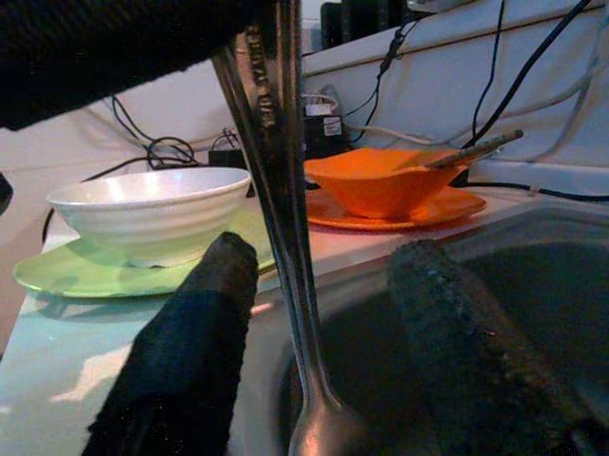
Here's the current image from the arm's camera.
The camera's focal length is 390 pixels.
Input: Camera-to-metal utensil located at [277, 190] range?
A) 8.3 cm B) 2.6 cm C) 1.4 cm D) 4.6 cm
Output: A
Input: Of pixel [436, 307] and pixel [366, 24], which lies nearer to the camera?
A) pixel [366, 24] B) pixel [436, 307]
Output: B
Input: Work out whether pixel [465, 368] or pixel [95, 197] is the more distant one.
A) pixel [95, 197] B) pixel [465, 368]
Output: A
Input: Say the depth of pixel [484, 246].
A) 67.3 cm B) 33.7 cm
Output: B
Input: Seen from the camera, which is farther off, pixel [522, 229] or pixel [57, 318]?
A) pixel [57, 318] B) pixel [522, 229]
Output: B
Input: What distance separates pixel [436, 307] from pixel [484, 246]?
A) 103.4 cm B) 194.8 cm C) 29.1 cm D) 54.8 cm
Output: C
